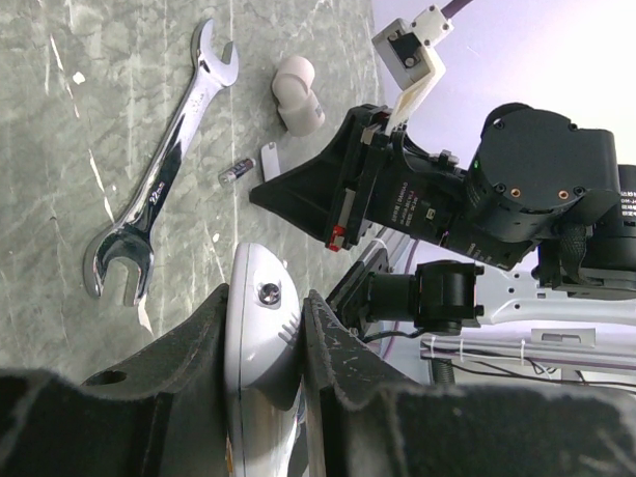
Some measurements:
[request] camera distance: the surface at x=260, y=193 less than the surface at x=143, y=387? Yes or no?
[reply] No
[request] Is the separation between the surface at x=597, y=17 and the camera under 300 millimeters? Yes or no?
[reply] No
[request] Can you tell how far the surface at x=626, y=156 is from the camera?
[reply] ~687 millimeters
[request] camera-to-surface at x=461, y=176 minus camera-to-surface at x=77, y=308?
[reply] ~78 millimeters
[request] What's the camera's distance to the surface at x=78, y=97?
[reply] ~232 millimeters
